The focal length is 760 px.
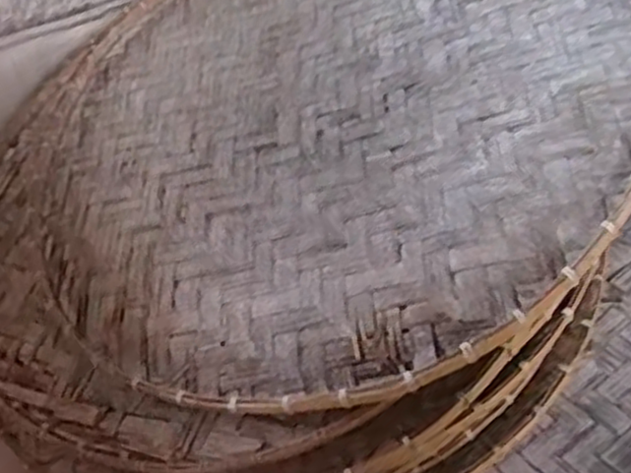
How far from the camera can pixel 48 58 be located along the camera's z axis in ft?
3.794

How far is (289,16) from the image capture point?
38.67 inches

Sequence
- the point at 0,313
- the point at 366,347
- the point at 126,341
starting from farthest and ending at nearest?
1. the point at 0,313
2. the point at 126,341
3. the point at 366,347

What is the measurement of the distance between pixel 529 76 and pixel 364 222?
22.7cm

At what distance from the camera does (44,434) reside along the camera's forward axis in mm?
766

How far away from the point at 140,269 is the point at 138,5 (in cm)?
43.7

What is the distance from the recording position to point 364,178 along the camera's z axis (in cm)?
79.5

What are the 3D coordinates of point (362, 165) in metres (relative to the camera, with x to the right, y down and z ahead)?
(0.050, -0.075, 0.806)

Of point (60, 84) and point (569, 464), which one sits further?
point (60, 84)

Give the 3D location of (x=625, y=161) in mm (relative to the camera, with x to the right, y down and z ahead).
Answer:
(280, -68, 697)

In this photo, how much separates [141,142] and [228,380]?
35.9 centimetres

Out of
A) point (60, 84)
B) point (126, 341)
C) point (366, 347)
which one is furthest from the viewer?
point (60, 84)

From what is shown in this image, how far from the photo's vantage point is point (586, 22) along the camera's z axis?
0.792 metres

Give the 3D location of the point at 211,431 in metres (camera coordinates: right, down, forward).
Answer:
(-0.098, 0.183, 0.721)

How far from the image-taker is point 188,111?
94.9 centimetres

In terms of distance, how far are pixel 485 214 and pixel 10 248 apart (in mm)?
589

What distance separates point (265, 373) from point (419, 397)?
143 millimetres

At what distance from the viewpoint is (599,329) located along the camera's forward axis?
821 millimetres

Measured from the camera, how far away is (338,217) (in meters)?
0.779

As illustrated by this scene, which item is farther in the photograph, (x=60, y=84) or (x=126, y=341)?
(x=60, y=84)

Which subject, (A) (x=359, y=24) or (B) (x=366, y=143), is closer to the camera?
(B) (x=366, y=143)

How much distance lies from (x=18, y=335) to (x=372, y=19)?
22.05 inches

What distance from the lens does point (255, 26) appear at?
3.267 feet
